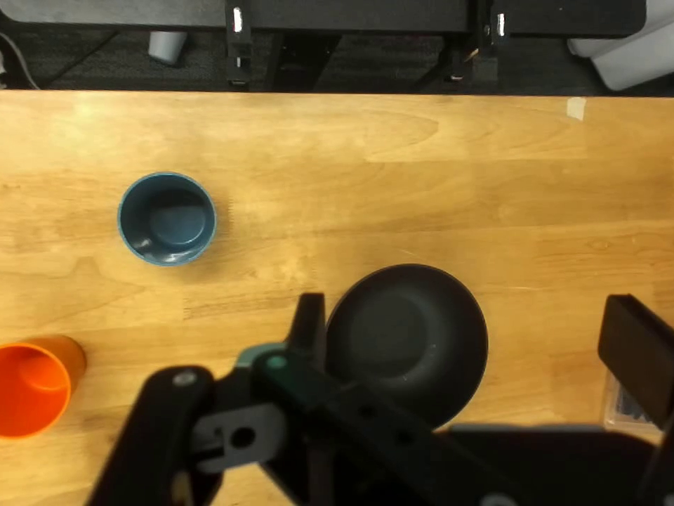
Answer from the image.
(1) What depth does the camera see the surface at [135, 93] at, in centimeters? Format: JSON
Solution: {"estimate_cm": 50.0}
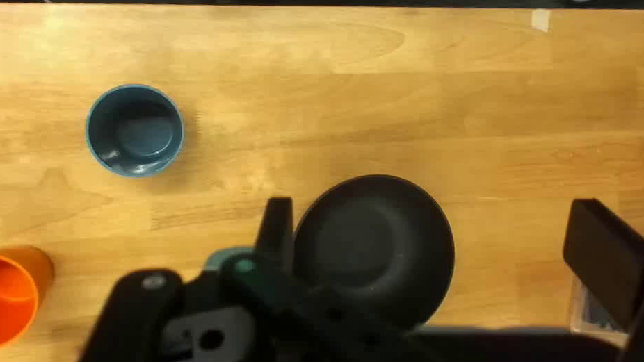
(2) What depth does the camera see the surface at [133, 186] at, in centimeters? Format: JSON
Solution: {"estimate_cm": 50.8}
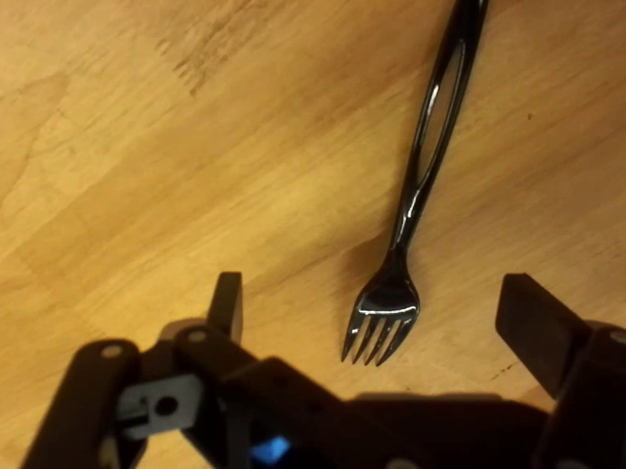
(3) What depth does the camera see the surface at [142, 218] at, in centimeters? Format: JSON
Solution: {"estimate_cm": 20.3}
